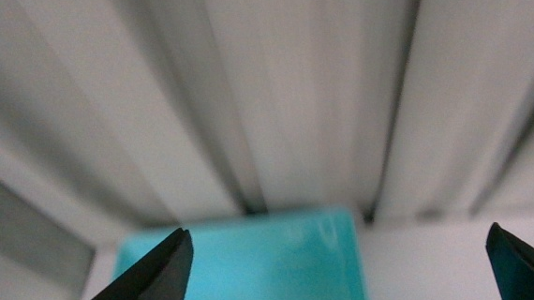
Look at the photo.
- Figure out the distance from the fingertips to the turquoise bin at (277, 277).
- 363 mm
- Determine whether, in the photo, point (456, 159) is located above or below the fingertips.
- above
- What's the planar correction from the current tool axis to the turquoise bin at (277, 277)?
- left by 34 mm / down by 279 mm
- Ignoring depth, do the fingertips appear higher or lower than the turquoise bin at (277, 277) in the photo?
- higher
